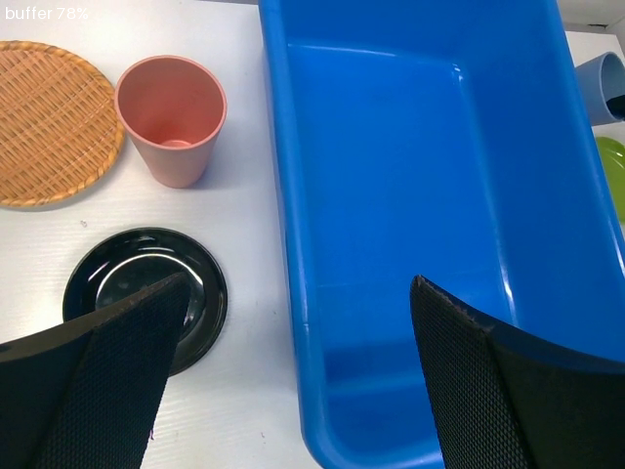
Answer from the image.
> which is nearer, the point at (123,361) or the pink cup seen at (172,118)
The point at (123,361)
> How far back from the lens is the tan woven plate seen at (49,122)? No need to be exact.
Roughly 39 cm
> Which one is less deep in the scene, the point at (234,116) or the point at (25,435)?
The point at (25,435)
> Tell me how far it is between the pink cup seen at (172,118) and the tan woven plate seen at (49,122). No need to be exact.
Roughly 12 cm
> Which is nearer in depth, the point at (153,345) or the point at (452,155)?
The point at (153,345)
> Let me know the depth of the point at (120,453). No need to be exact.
Roughly 10 cm
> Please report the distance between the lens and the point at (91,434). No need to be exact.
Roughly 8 cm
